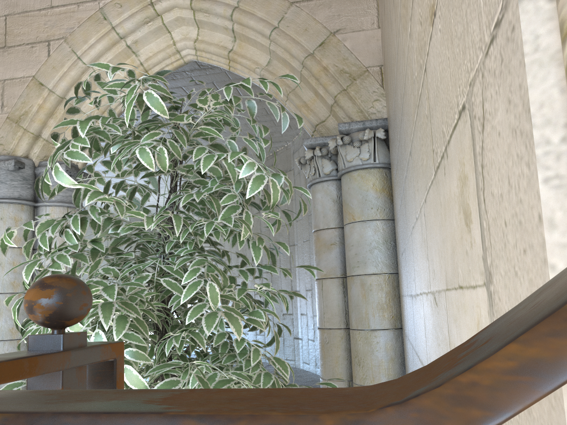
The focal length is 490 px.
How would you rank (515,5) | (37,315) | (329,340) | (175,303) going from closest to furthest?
1. (515,5)
2. (37,315)
3. (175,303)
4. (329,340)

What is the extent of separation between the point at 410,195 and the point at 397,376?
1.23m

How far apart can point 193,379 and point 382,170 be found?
1.43 meters

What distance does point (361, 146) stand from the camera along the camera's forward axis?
84.2 inches

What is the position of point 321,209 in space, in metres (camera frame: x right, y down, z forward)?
(0.18, -0.12, 2.34)

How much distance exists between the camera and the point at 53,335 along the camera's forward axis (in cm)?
34

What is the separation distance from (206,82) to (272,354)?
4322 millimetres

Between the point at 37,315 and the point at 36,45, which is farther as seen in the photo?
the point at 36,45

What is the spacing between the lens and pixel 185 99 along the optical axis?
1339 millimetres

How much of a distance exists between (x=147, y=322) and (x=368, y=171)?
1275mm

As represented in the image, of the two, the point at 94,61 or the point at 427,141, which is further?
the point at 94,61

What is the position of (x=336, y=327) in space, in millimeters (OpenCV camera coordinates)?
(244, 422, 2236)

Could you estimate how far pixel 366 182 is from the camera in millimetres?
2131

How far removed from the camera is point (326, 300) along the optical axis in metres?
2.28

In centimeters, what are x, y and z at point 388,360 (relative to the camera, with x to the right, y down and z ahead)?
(44, 52, 203)

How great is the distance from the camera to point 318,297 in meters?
2.33

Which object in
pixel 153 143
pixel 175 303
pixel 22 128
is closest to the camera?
pixel 175 303

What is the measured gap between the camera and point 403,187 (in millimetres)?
1257

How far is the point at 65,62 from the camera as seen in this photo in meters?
2.59

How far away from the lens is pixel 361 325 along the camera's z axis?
2.08 metres

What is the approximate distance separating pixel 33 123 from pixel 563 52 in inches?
111

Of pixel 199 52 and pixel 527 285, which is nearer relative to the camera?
pixel 527 285

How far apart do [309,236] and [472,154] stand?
6.31 metres
